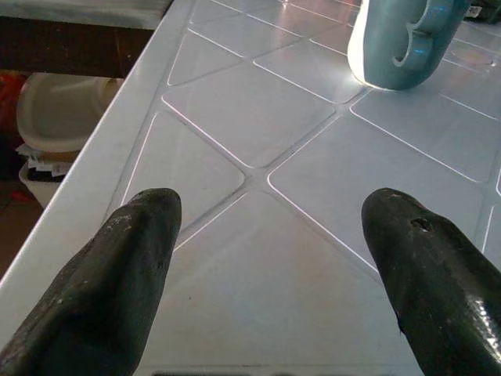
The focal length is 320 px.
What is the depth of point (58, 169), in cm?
81.7
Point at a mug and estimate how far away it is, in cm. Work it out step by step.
Pixel: (407, 40)
Opposite edges: (348, 45), (448, 45)
Size in the image = 448 - 348 = 100 px
Actual size ~ 7.4 cm
Depth = focal length * actual size / size in the image = 320 * 7.4 / 100 = 23.7 cm
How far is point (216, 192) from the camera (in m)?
0.15
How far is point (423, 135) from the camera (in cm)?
21.8
